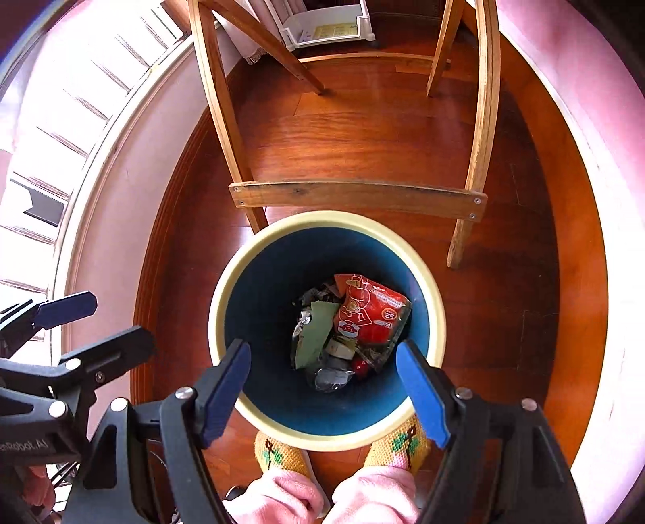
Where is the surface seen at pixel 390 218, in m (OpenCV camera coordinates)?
(0.138, -0.121, 0.480)

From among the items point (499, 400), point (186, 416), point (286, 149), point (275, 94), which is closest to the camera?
point (186, 416)

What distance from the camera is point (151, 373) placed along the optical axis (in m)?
0.552

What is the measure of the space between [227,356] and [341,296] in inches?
10.76

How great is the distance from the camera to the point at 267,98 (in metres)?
0.654

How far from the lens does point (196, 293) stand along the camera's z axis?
1.874 ft

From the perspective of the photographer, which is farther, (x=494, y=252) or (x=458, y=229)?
(x=494, y=252)

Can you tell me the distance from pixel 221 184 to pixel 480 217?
638 millimetres

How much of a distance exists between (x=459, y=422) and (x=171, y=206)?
2.506 ft

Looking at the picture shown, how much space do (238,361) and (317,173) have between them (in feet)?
1.732

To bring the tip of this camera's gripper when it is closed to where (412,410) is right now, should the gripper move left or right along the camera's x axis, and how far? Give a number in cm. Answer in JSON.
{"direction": "right", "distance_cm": 8.0}

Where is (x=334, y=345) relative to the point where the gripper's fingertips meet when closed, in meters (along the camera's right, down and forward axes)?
(0.016, 0.070, 0.249)

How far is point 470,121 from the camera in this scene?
48.0cm

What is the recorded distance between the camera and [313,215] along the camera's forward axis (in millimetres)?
247

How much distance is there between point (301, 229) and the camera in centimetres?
26.0

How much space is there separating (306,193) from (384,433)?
0.337 m

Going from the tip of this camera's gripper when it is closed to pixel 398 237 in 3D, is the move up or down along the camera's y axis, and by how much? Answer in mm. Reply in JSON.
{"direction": "up", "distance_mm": 75}

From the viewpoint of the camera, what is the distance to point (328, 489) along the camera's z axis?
1.312 ft

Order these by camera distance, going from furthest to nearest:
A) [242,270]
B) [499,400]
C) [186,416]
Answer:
[499,400]
[242,270]
[186,416]

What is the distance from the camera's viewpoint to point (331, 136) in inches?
21.96

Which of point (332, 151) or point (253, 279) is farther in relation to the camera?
point (332, 151)

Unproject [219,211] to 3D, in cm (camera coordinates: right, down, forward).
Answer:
(-27.7, -17.8, 60.3)

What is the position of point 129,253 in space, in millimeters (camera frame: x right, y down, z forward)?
(-488, -61, 477)

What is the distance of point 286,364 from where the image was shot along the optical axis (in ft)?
1.155

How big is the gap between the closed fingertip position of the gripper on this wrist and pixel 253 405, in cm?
16.2

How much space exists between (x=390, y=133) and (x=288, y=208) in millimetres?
318

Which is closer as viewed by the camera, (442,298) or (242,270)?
(242,270)
